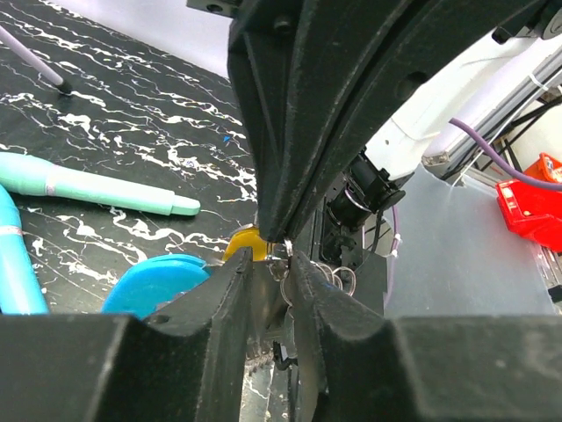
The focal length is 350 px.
<question>is the spot at pixel (251, 222) behind the spot at pixel (312, 15) depth-wise
Format: JSON</question>
<answer>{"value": true}</answer>
<question>is the spot at pixel (359, 66) behind the spot at pixel (83, 340) depth-wise
Format: JSON</question>
<answer>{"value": true}</answer>
<question>is the spot at pixel (328, 173) behind the spot at pixel (228, 403) depth-wise
Format: JSON</question>
<answer>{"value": true}</answer>
<question>What's the camera's distance to the spot at pixel (107, 90) in inches? Format: JSON</question>
<answer>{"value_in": 21.5}</answer>
<question>I'd like to know the distance between the spot at pixel (328, 173) and the spot at pixel (83, 340). Report lengths in inches. Format: JSON</question>
<answer>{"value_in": 3.9}</answer>
